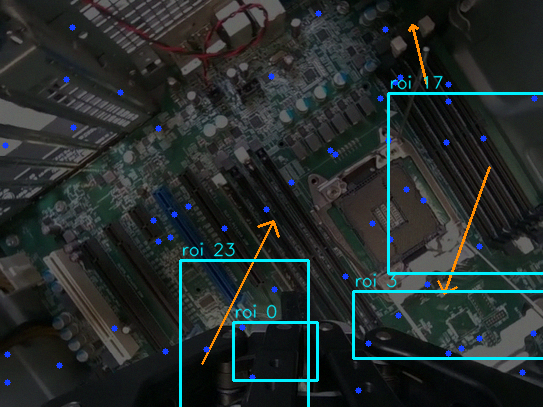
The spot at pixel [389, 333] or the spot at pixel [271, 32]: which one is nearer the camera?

the spot at pixel [389, 333]

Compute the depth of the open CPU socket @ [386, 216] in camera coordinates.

around 221mm

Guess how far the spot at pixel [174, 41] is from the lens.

around 192mm

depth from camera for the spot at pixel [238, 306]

around 212mm

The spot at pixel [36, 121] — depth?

around 149mm

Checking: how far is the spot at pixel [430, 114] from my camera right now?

around 213mm

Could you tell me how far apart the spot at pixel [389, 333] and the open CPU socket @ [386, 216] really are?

around 128mm

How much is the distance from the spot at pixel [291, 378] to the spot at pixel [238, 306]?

around 138mm

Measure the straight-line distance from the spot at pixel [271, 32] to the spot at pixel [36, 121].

around 137mm

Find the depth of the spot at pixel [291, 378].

around 78mm

